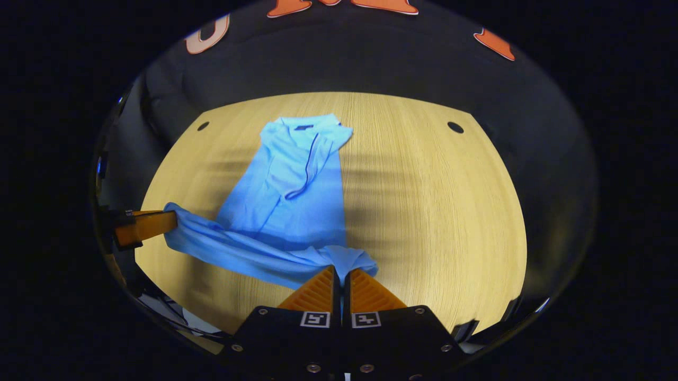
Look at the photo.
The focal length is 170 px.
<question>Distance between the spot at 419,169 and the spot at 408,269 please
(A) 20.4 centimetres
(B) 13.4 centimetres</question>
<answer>(A) 20.4 centimetres</answer>
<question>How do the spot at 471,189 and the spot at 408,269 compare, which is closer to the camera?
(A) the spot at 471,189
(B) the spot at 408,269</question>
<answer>(B) the spot at 408,269</answer>
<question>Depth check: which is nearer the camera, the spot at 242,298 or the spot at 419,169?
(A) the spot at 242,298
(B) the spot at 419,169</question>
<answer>(A) the spot at 242,298</answer>
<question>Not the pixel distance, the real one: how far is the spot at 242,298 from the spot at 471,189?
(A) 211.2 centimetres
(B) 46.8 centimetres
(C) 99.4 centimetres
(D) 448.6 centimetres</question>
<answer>(B) 46.8 centimetres</answer>
